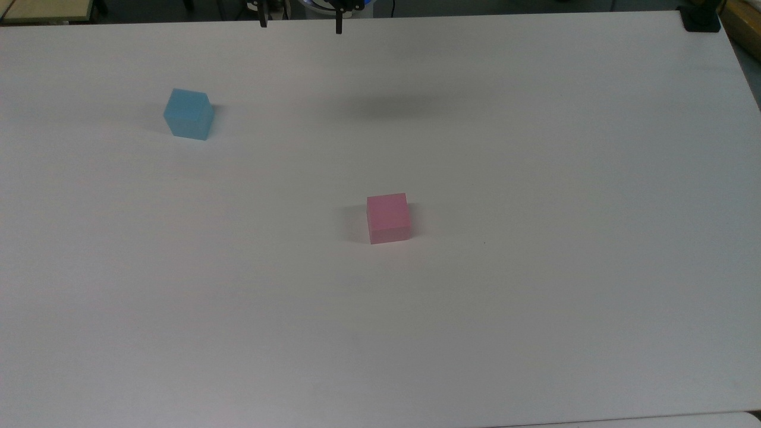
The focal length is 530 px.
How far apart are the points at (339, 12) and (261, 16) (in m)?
0.095
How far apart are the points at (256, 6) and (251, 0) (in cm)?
1.5
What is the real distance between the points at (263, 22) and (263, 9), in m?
0.020
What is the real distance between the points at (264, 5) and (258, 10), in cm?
1.1
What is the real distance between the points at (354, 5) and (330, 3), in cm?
2.7
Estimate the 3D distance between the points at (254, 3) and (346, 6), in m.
0.106
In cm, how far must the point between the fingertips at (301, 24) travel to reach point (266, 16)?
4.3
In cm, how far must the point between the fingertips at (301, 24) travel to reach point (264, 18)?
4.5
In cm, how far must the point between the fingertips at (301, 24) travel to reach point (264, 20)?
4.6
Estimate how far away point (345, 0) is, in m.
0.618
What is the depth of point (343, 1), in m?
0.618
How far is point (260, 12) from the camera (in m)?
0.631
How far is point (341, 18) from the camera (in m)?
0.641
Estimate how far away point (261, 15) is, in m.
0.635
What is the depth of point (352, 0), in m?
0.607
